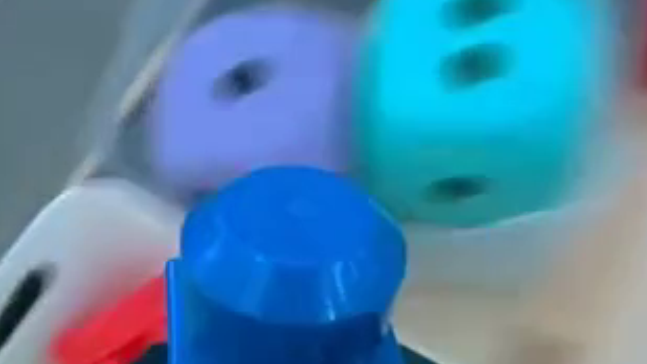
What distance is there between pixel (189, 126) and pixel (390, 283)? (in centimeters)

about 20.0 cm

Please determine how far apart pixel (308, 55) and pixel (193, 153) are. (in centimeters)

about 5.8 cm

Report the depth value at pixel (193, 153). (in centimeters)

about 26.0 cm

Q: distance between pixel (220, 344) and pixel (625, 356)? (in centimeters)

about 24.7 cm

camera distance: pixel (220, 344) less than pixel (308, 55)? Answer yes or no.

yes

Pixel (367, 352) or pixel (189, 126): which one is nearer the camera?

pixel (367, 352)

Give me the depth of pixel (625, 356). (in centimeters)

about 27.9 cm

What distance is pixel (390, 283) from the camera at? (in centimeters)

about 7.7 cm

